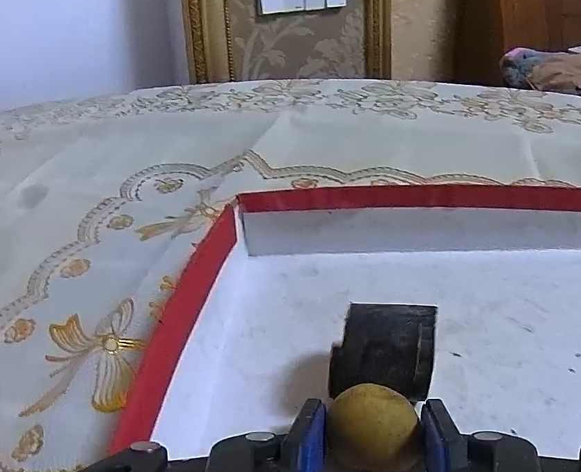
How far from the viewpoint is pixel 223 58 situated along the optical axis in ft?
2.785

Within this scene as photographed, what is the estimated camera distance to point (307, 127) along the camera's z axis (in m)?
0.428

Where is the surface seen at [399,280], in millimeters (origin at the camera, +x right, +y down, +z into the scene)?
(51, 20, 238)

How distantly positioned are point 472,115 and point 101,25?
67.0 cm

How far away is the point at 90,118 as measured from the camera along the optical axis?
0.550 m

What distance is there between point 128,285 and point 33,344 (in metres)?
0.059

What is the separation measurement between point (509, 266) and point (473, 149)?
0.165 meters

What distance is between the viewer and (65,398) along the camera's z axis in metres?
0.189

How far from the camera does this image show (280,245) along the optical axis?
0.261 metres

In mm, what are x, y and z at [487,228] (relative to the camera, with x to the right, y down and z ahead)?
(98, -5, 247)

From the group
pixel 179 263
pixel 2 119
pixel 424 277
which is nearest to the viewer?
pixel 424 277

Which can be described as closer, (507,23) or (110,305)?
(110,305)

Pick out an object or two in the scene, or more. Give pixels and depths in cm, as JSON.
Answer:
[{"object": "red-rimmed white cardboard tray", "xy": [184, 298], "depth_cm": 19.6}, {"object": "small round yellow-brown fruit", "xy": [375, 427], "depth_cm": 13.3}]

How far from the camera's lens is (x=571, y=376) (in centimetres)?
17.6

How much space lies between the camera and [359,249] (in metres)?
0.259

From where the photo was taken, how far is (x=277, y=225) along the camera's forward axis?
257mm

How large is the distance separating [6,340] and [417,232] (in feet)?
0.702

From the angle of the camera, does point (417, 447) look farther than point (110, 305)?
No
